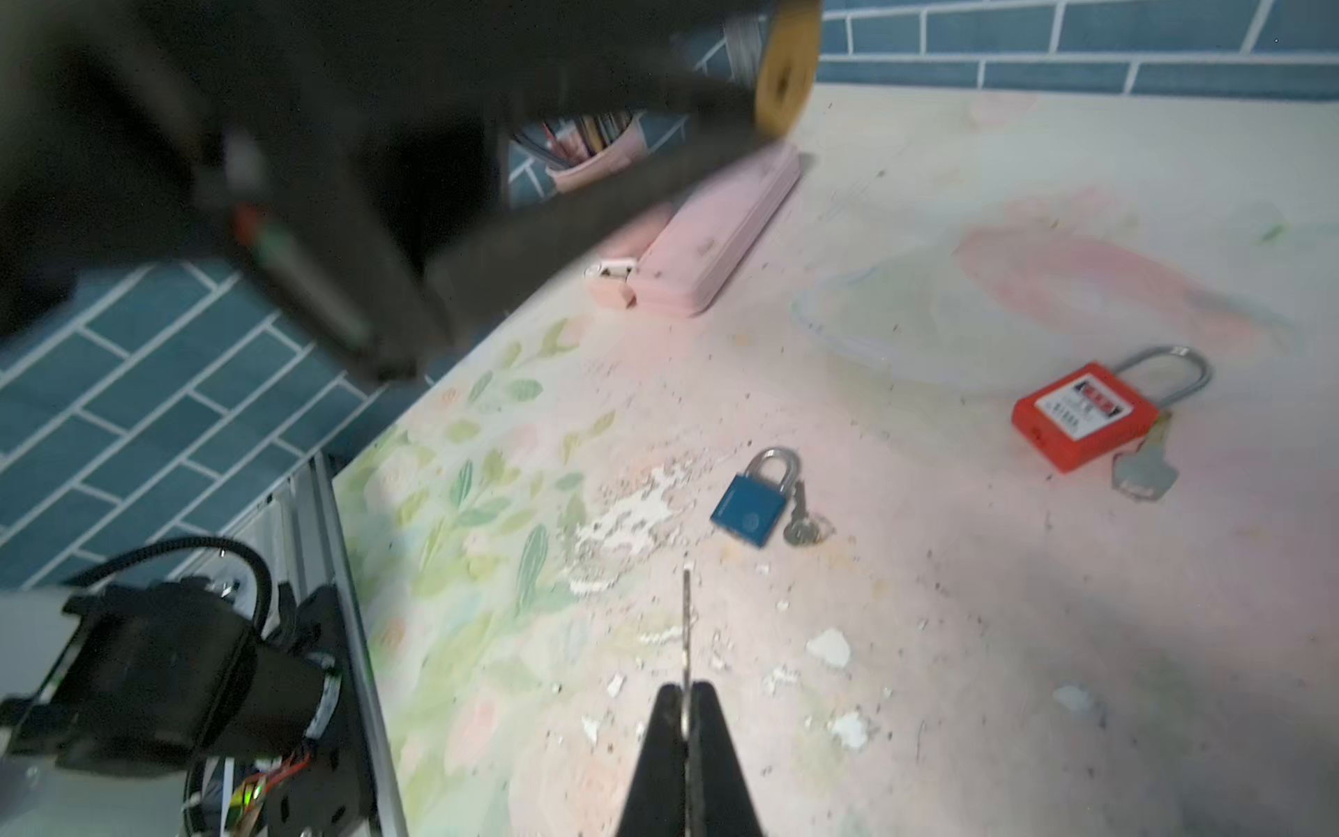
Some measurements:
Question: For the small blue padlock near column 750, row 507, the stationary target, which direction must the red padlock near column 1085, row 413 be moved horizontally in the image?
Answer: Left

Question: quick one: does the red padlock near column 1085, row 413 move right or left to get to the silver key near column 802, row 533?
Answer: Left

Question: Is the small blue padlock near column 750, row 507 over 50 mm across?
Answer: No

